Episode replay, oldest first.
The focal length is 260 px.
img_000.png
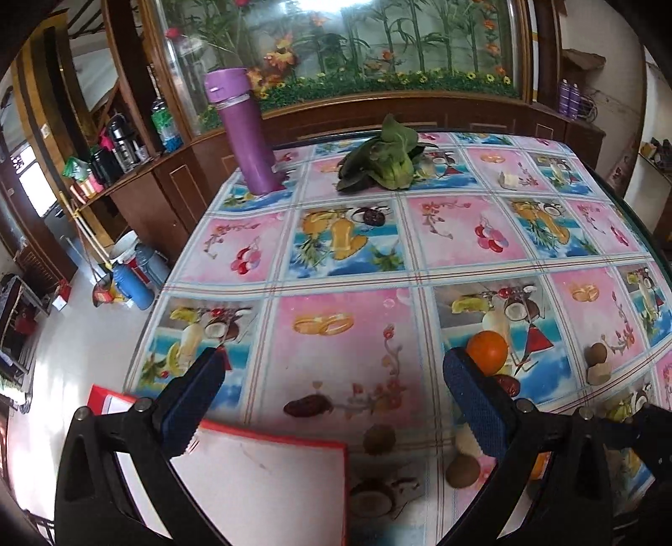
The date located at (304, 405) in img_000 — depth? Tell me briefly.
Looks like 17.0 cm.
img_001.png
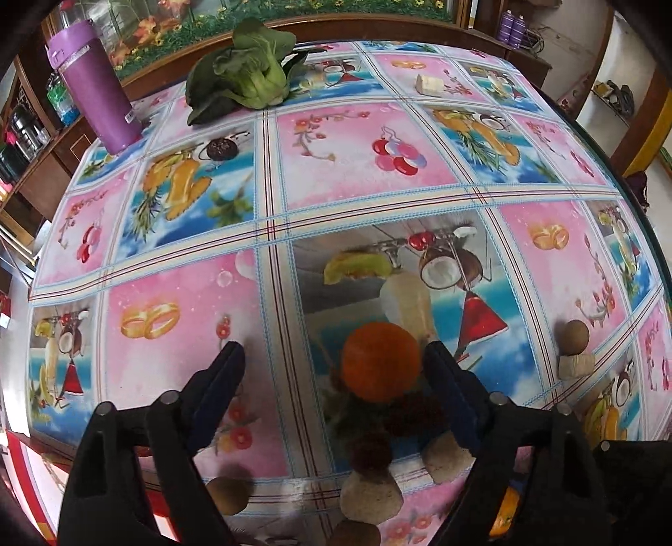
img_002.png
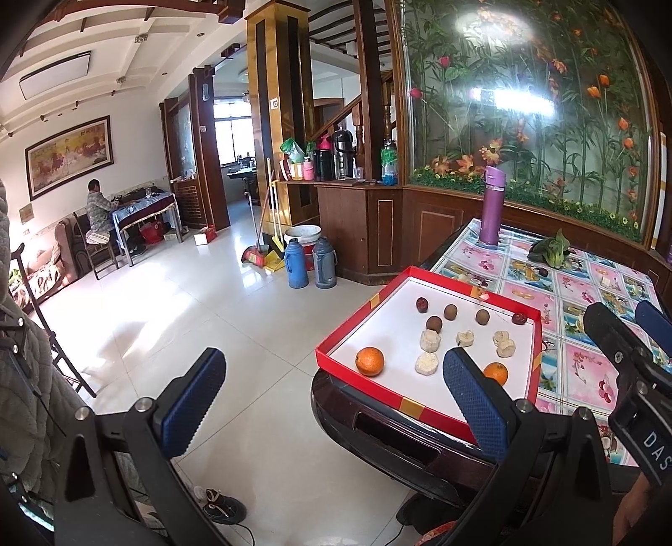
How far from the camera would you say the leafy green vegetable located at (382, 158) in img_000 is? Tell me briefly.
Close to 28.8 cm.
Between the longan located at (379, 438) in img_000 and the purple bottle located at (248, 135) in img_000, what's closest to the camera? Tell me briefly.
Closer: the longan
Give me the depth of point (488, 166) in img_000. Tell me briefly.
Maybe 35.6 cm.
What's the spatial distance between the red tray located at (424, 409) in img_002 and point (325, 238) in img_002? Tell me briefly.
Estimated: 167.2 cm.
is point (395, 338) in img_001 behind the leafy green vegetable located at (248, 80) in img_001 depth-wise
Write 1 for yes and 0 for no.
0
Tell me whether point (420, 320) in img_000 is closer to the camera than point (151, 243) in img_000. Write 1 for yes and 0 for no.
1
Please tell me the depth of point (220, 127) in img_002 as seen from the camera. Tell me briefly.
Roughly 422.7 cm.
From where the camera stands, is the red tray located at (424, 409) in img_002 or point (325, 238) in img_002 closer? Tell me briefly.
The red tray located at (424, 409) in img_002, I think.
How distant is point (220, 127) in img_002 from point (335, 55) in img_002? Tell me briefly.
I'd say 265.5 cm.
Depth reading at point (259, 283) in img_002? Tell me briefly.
Depth: 203.0 cm.
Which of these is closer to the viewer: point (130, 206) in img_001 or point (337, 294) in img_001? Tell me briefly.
Point (337, 294) in img_001, by the look of it.
